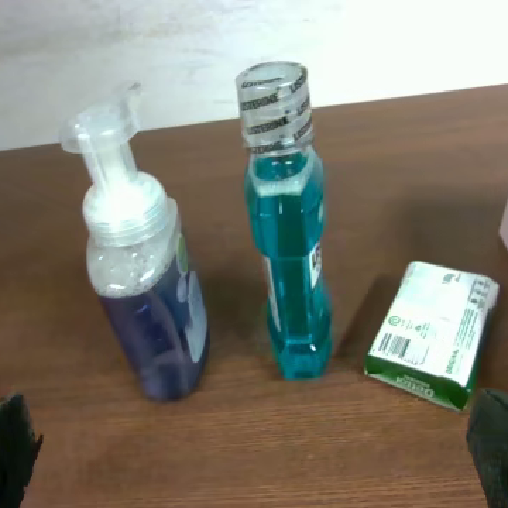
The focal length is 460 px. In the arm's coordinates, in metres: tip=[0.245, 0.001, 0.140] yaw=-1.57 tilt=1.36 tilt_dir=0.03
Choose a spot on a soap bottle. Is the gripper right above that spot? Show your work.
Soap bottle: pixel (144, 277)
Going straight down, the gripper lands: below the image
Error right in the image ~ -0.061 m
Error up in the image ~ 0.111 m
Image right, in the arm's axes = (cos(yaw), sin(yaw)) = (cos(-1.57), sin(-1.57)) = (0.001, -1.000)
Image up, in the arm's axes = (-sin(yaw), cos(yaw)) = (1.000, 0.001)
Move = error right * image right + error up * image up = -0.061 * (0.001, -1.000) + 0.111 * (1.000, 0.001) = (0.111, 0.061) m
Target = tip + move = (0.245, 0.001) + (0.111, 0.061) = (0.356, 0.062) m
Length of the move = sqrt(0.111**2 + 0.061**2) = 0.127 m
Lined up (within 0.02 m)? 0.127 >= 0.02, so no
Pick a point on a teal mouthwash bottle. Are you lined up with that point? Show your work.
Teal mouthwash bottle: pixel (285, 170)
Going straight down, the gripper lands: below the image
Error right in the image ~ 0.011 m
Error up in the image ~ 0.126 m
Image right, in the arm's axes = (cos(yaw), sin(yaw)) = (cos(-1.57), sin(-1.57)) = (0.001, -1.000)
Image up, in the arm's axes = (-sin(yaw), cos(yaw)) = (1.000, 0.001)
Move = error right * image right + error up * image up = 0.011 * (0.001, -1.000) + 0.126 * (1.000, 0.001) = (0.126, -0.011) m
Target = tip + move = (0.245, 0.001) + (0.126, -0.011) = (0.371, -0.010) m
Length of the move = sqrt(0.126**2 + (-0.011)**2) = 0.126 m
Lined up (within 0.02 m)? 0.126 >= 0.02, so no
